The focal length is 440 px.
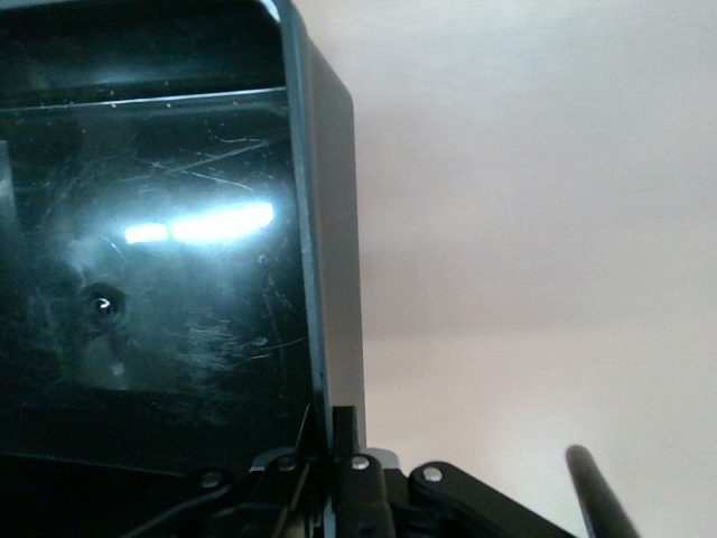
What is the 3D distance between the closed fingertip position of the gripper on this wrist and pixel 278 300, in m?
0.10

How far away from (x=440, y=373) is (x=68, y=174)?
360 mm

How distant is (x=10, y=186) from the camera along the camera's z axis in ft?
0.83

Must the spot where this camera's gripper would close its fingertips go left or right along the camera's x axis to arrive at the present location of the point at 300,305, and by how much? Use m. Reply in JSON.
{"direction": "left", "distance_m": 0.024}

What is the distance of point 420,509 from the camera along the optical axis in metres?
0.10

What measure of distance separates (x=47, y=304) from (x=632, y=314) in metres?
0.48

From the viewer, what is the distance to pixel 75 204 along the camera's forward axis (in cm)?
25.2

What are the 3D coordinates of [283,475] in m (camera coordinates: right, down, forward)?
(-0.020, 0.053, 0.112)

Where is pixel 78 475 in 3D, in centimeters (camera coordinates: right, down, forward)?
(-18.2, 13.2, 27.6)

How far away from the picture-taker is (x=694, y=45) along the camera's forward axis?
0.32 meters

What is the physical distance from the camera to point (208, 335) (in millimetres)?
263

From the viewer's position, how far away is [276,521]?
0.09 m

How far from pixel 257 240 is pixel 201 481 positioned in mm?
153

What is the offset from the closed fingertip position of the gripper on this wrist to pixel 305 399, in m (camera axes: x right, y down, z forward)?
(-0.022, 0.016, 0.092)

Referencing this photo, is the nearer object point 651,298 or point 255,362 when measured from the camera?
point 255,362

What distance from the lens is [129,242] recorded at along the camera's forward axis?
255 millimetres

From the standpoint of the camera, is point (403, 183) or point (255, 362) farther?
point (403, 183)

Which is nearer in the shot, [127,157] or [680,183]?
[127,157]

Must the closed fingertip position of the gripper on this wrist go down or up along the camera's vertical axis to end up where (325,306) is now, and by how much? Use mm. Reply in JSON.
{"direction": "up", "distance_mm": 49}

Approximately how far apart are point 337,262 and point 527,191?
0.27 meters

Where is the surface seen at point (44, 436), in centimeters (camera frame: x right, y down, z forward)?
(-22.0, 11.5, 29.8)

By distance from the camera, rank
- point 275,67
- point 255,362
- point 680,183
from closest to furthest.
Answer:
point 275,67, point 255,362, point 680,183

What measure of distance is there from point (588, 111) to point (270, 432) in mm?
336

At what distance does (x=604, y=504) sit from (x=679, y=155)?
303 millimetres

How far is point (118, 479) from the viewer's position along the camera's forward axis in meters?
0.28

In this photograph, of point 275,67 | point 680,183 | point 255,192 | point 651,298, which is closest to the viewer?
point 275,67

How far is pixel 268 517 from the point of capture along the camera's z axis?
89mm
